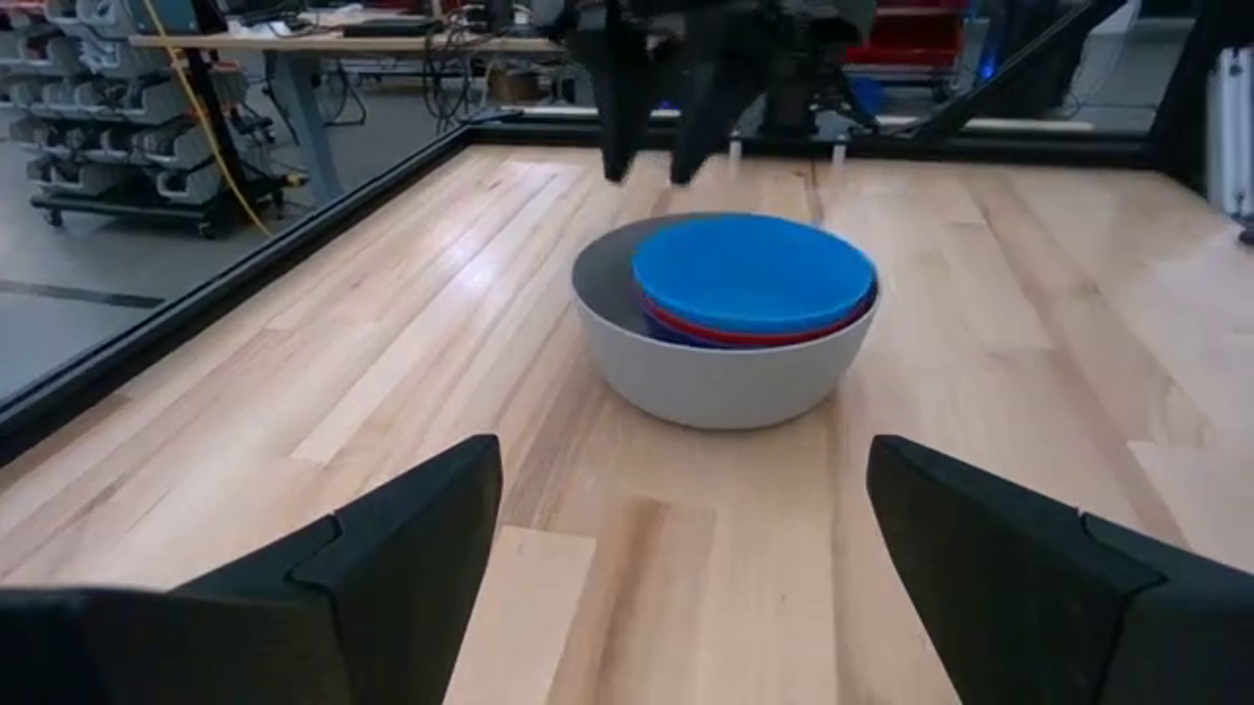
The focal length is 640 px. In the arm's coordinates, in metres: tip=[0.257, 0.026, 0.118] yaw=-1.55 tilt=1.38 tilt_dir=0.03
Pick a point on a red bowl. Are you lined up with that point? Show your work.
Red bowl: pixel (751, 341)
Spot straight below the gripper: below the image
Error right in the image ~ 0.040 m
Error up in the image ~ 0.156 m
Image right, in the arm's axes = (cos(yaw), sin(yaw)) = (cos(-1.55), sin(-1.55)) = (0.021, -1.000)
Image up, in the arm's axes = (-sin(yaw), cos(yaw)) = (1.000, 0.021)
Move = error right * image right + error up * image up = 0.040 * (0.021, -1.000) + 0.156 * (1.000, 0.021) = (0.157, -0.037) m
New position = tip + move = (0.257, 0.026) + (0.157, -0.037) = (0.414, -0.011) m
Length of the move = sqrt(0.157**2 + (-0.037)**2) = 0.161 m
Lined up (within 0.02 m)? 0.161 >= 0.02, so no
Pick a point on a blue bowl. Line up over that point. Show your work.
Blue bowl: pixel (755, 273)
Spot straight below the gripper: below the image
Error right in the image ~ 0.056 m
Error up in the image ~ 0.241 m
Image right, in the arm's axes = (cos(yaw), sin(yaw)) = (cos(-1.55), sin(-1.55)) = (0.021, -1.000)
Image up, in the arm's axes = (-sin(yaw), cos(yaw)) = (1.000, 0.021)
Move = error right * image right + error up * image up = 0.056 * (0.021, -1.000) + 0.241 * (1.000, 0.021) = (0.242, -0.051) m
New position = tip + move = (0.257, 0.026) + (0.242, -0.051) = (0.499, -0.025) m
Length of the move = sqrt(0.242**2 + (-0.051)**2) = 0.247 m
Lined up already (within 0.02 m)? 0.247 >= 0.02, so no
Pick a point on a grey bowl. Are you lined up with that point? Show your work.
Grey bowl: pixel (723, 376)
Spot straight below the gripper: below the image
Error right in the image ~ 0.028 m
Error up in the image ~ 0.151 m
Image right, in the arm's axes = (cos(yaw), sin(yaw)) = (cos(-1.55), sin(-1.55)) = (0.021, -1.000)
Image up, in the arm's axes = (-sin(yaw), cos(yaw)) = (1.000, 0.021)
Move = error right * image right + error up * image up = 0.028 * (0.021, -1.000) + 0.151 * (1.000, 0.021) = (0.152, -0.025) m
New position = tip + move = (0.257, 0.026) + (0.152, -0.025) = (0.409, 0.001) m
Length of the move = sqrt(0.152**2 + (-0.025)**2) = 0.154 m
Lined up (within 0.02 m)? 0.154 >= 0.02, so no
